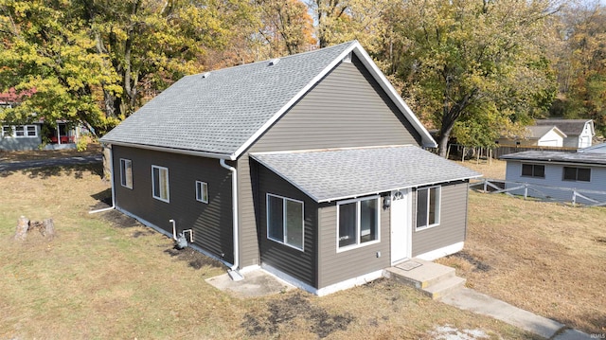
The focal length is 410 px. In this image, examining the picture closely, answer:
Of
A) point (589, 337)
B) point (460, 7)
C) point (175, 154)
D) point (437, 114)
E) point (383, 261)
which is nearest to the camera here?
point (589, 337)

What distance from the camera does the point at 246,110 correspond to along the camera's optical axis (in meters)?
13.1

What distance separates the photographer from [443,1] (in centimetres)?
2942

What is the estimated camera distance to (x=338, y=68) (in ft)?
43.3

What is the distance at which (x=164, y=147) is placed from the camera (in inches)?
563

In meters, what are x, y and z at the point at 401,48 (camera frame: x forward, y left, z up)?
(33.09, -7.99, 9.88)

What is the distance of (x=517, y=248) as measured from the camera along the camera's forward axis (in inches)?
563

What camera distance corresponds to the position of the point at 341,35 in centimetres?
2683

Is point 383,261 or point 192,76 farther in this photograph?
point 192,76

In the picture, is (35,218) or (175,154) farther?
(35,218)

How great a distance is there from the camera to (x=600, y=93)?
52469mm

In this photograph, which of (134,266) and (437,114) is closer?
(134,266)

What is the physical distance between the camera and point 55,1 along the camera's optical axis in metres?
21.4

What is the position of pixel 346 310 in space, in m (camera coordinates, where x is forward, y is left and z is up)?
(9.52, -1.01, -3.29)

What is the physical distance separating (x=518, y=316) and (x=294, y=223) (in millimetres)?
5736

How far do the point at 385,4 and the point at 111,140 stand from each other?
69.2 ft

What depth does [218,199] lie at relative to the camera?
12367 millimetres

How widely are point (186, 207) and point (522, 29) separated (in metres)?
24.4

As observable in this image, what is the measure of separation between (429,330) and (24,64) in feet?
74.4

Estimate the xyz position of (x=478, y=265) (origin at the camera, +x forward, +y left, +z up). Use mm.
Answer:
(12680, -5487, -2988)

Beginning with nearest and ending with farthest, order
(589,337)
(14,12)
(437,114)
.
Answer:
(589,337) → (14,12) → (437,114)

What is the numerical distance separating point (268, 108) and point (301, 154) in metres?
1.73

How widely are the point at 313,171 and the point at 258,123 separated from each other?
2.15 metres
